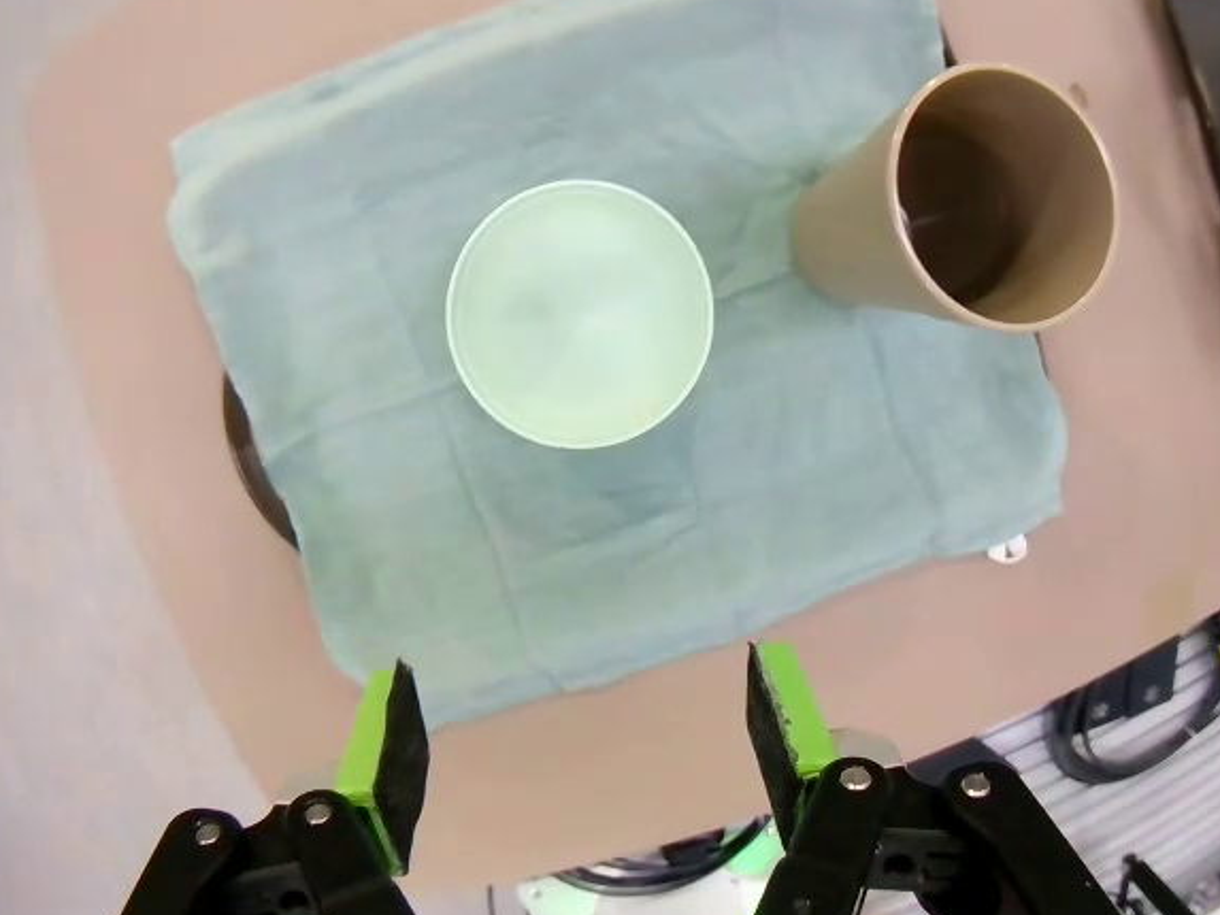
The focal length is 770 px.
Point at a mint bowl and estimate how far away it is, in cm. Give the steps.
Position in the image: (578, 315)
Edge pixels: (580, 181), (580, 450)
Size in the image = 450 - 181 = 269 px
Real size: about 11.6 cm
Depth = focal length * real size / size in the image = 770 * 11.6 / 269 = 33.2 cm
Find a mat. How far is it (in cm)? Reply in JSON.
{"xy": [686, 475], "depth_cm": 38.6}
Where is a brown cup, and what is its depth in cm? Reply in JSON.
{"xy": [982, 198], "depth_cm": 29.8}
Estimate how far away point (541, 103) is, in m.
0.346
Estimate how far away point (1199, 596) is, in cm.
42.7
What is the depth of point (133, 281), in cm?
36.4
